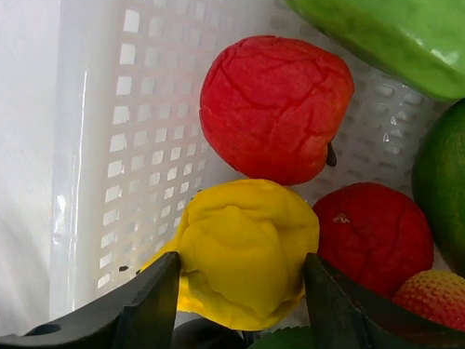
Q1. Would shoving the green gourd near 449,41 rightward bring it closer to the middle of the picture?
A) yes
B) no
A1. B) no

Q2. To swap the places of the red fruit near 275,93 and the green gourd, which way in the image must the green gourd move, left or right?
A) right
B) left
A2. B) left

